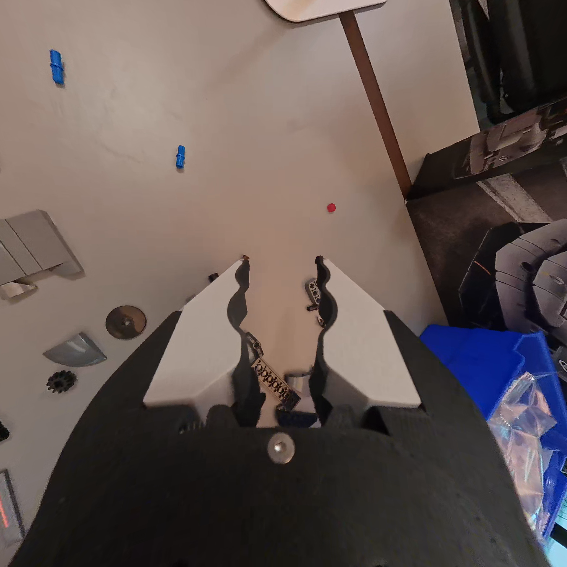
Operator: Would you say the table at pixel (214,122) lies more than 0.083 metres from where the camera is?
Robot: yes
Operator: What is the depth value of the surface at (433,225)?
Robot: approximately 0.264 metres
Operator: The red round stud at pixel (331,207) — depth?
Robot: approximately 0.232 metres
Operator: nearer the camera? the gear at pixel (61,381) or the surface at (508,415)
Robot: the gear at pixel (61,381)
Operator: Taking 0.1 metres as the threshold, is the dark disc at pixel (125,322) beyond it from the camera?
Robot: yes
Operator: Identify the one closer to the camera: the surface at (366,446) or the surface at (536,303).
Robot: the surface at (366,446)
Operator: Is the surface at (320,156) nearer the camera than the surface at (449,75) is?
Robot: yes
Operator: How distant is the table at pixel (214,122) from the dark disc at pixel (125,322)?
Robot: approximately 0.164 metres
